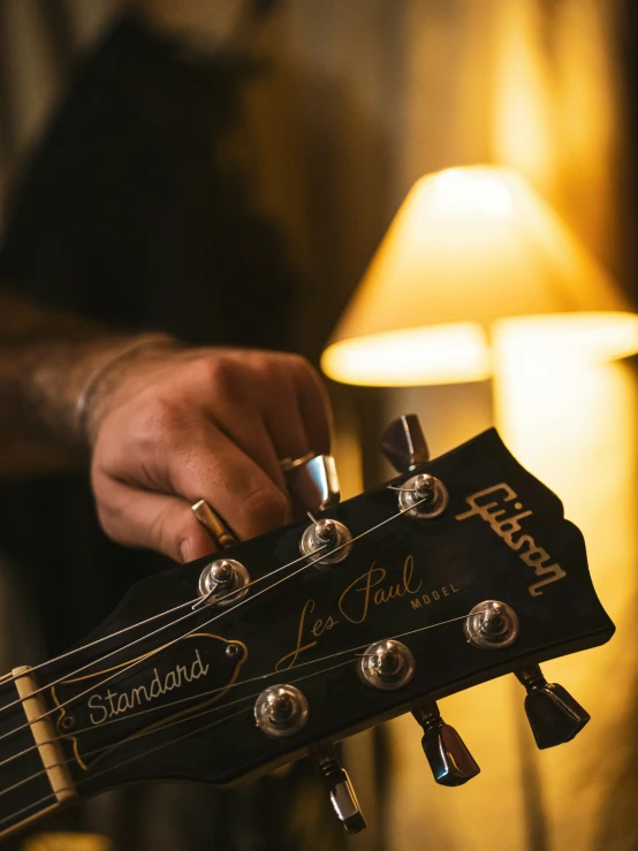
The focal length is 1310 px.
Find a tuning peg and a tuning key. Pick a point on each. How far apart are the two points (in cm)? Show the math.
Tuning peg: at (445, 747), depth ≈ 39.5 cm
Tuning key: at (339, 788), depth ≈ 39.4 cm
Gap in the image plane ≈ 3.4 cm
Depth gap = 39.5 − 39.4 = 0.1 cm
Distance = √(gap in the image plane² + depth gap²) = √(3.4² + 0.1²) = 3.4 cm
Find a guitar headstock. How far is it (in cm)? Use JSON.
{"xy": [339, 629], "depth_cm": 41.4}
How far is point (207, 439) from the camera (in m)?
0.473
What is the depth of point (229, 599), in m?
0.418
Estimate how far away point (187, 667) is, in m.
0.409
